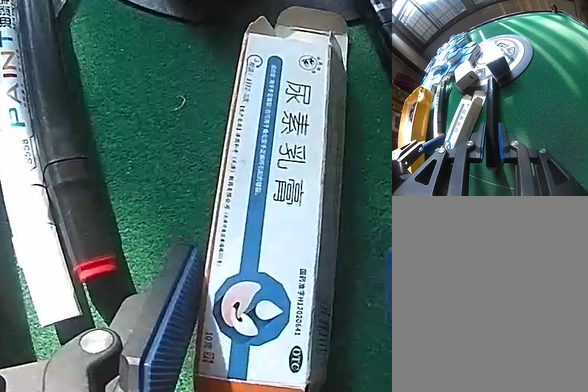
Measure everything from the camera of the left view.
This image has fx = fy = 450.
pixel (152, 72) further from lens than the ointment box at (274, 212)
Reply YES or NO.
YES

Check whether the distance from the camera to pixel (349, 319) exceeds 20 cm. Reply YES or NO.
NO

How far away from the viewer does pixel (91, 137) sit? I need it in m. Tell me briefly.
Pixel (91, 137) appears at a camera distance of 0.159 m.

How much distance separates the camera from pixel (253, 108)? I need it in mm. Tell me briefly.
Measured from the camera, pixel (253, 108) is 134 mm away.

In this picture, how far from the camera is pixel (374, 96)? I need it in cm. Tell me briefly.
The z-distance from the camera to pixel (374, 96) is 15.3 cm.

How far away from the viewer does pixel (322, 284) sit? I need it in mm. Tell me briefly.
In this image, the depth of pixel (322, 284) is roughly 119 mm.

